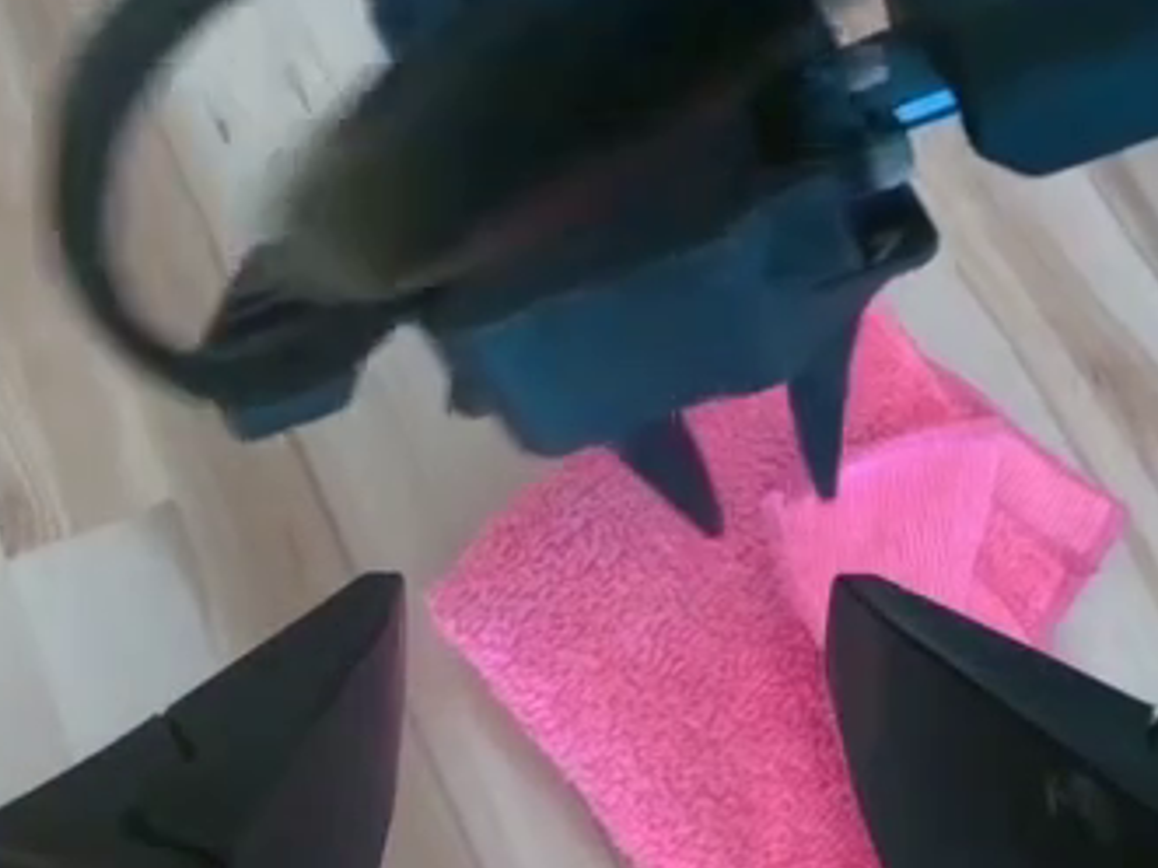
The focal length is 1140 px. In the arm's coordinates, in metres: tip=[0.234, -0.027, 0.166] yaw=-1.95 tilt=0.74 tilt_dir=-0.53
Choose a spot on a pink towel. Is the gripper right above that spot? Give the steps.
Pink towel: at (627, 624)
Going straight down, the gripper lands at: (456, 767)
Offset right in the image ≈ 0.044 m
Offset up in the image ≈ 0.036 m
Image right, in the arm's axes = (cos(yaw), sin(yaw)) = (cos(-1.95), sin(-1.95)) = (-0.370, -0.929)
Image up, in the arm's axes = (-sin(yaw), cos(yaw)) = (0.929, -0.370)
Move = offset right × image right + offset up × image up = 0.044 × (-0.370, -0.929) + 0.036 × (0.929, -0.370) = (0.017, -0.054) m
New position = tip + move = (0.234, -0.027) + (0.017, -0.054) = (0.251, -0.081) m
Distance to move = √(0.017² + (-0.054)²) = 0.057 m
Lined up (within 0.02 m)? 0.057 ≥ 0.02, so no
